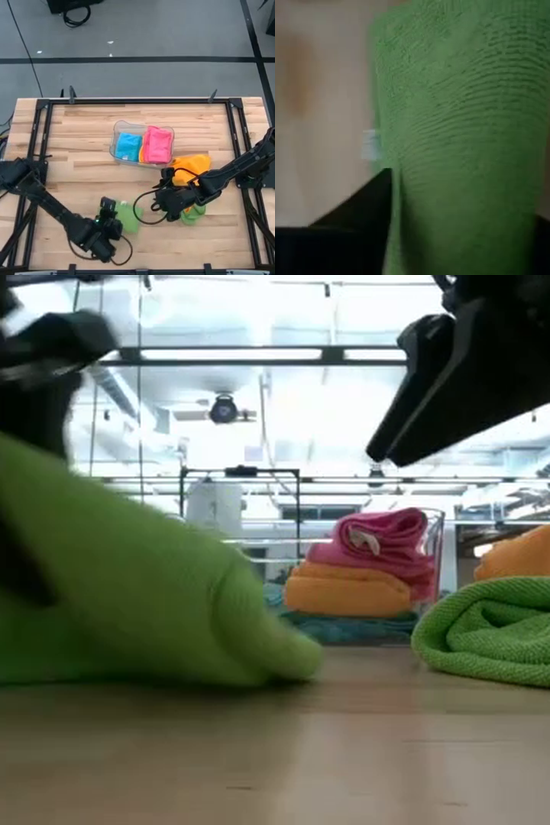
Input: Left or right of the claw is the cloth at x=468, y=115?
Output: right
